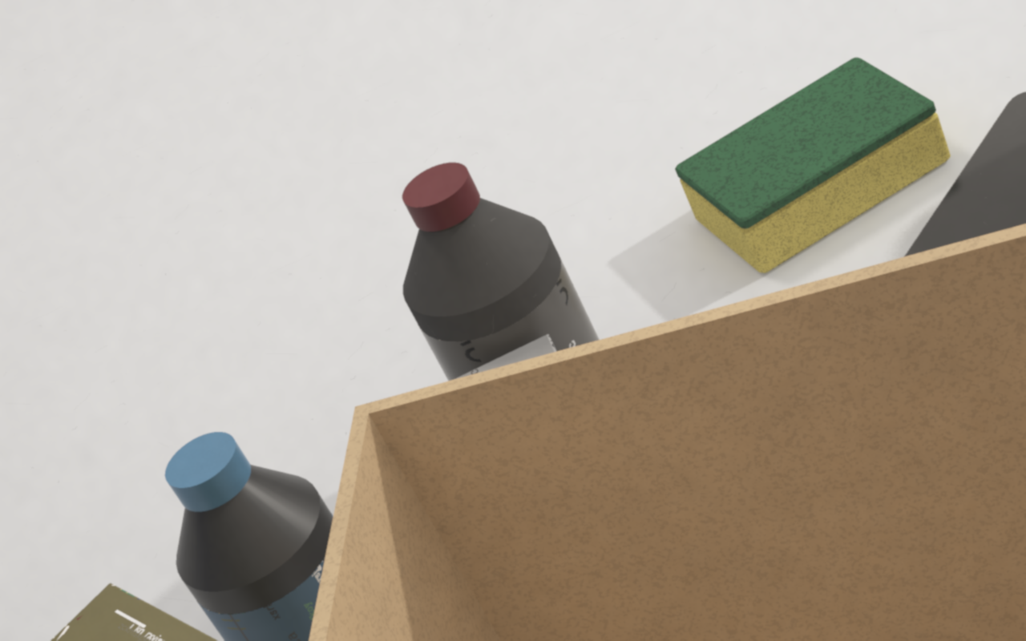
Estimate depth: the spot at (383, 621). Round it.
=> 21 in
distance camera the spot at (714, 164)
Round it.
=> 37 in
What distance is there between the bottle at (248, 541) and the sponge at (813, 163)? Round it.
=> 13 in
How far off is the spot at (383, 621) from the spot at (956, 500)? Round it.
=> 7 in
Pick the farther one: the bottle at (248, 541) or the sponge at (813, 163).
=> the sponge
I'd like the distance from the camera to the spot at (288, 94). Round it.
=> 50 in
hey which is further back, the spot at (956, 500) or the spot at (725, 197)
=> the spot at (725, 197)
